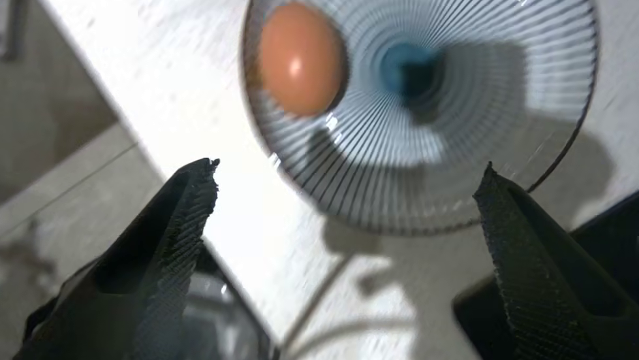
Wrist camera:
Comparing how far the spot at (38, 40) and the spot at (367, 138) are from the camera, the farther is the spot at (38, 40).
From where the picture was taken, the spot at (499, 198) is about 0.11 metres away.
The spot at (406, 102) sits 0.22 metres from the camera.
